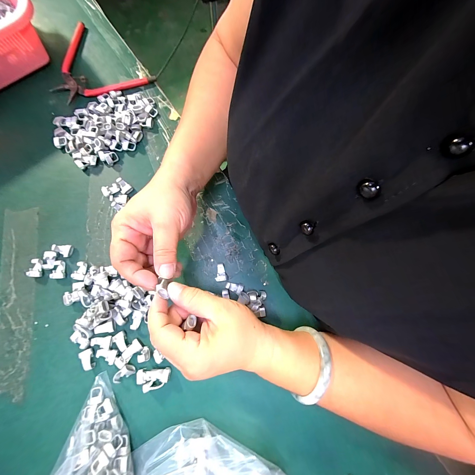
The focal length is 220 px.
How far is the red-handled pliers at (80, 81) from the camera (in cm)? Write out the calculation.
Edges: (78, 22), (156, 80)
Real span parallel to the image plane ≈ 14.9 cm
Span in pixels = √((156 - 78)² + (80 - 22)²) = 97 px
Depth = focal length · real span / span in pixels = 220 · 14.9 / 97 = 33.8 cm
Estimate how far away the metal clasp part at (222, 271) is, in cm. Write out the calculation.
Edges: (221, 263), (221, 281)
Real span parallel to the image plane ≈ 2.3 cm
Span in pixels = 281 - 263 = 18 px
Depth = focal length · real span / span in pixels = 220 · 2.3 / 18 = 28.1 cm
